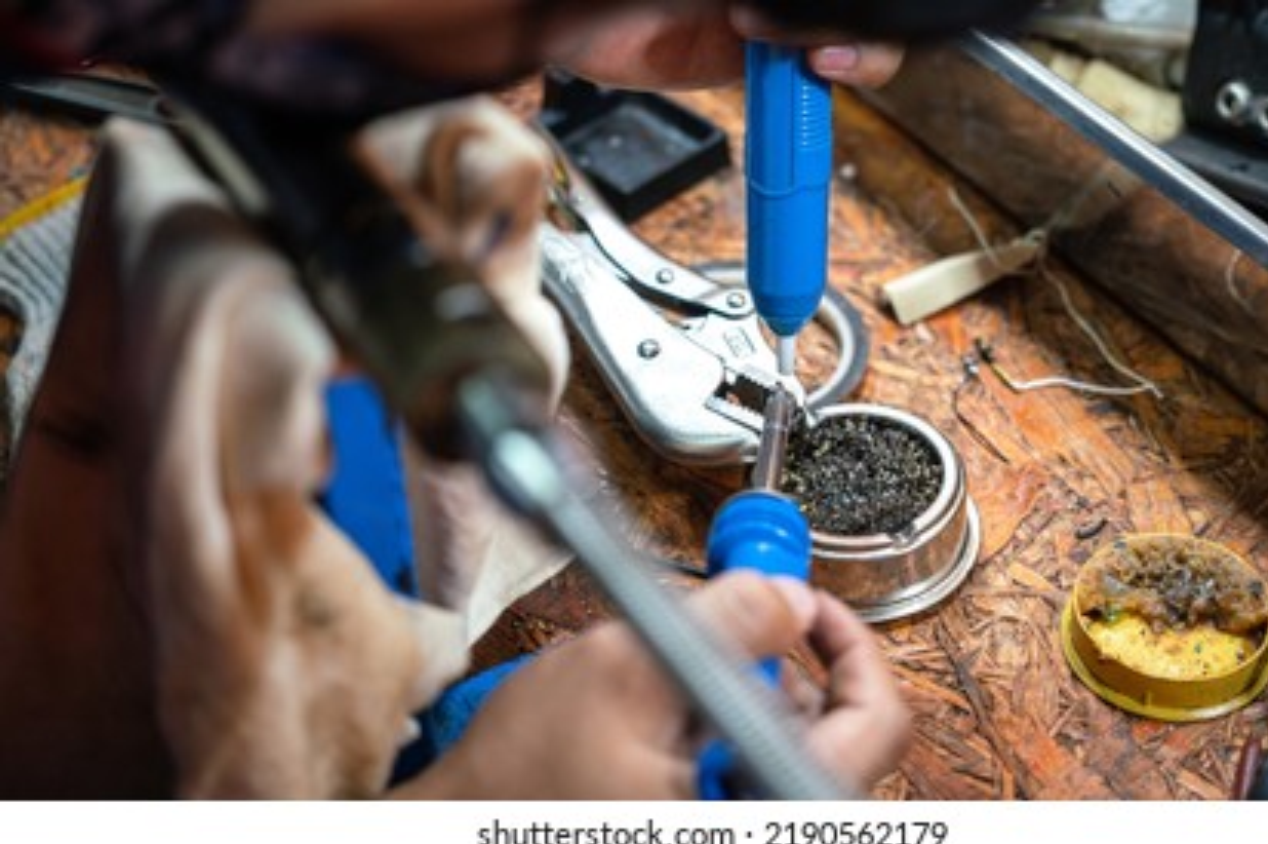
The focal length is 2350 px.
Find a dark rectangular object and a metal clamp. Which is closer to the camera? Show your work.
Dark rectangular object: at (632, 143), depth ≈ 85.1 cm
Metal clamp: at (672, 331), depth ≈ 73.0 cm
Depths: 73.0 < 85.1
Closer to the camera: metal clamp
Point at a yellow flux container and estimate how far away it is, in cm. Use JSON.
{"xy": [1171, 626], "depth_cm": 67.4}
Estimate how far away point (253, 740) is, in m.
0.502
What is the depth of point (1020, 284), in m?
0.800
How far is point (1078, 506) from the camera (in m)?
0.725
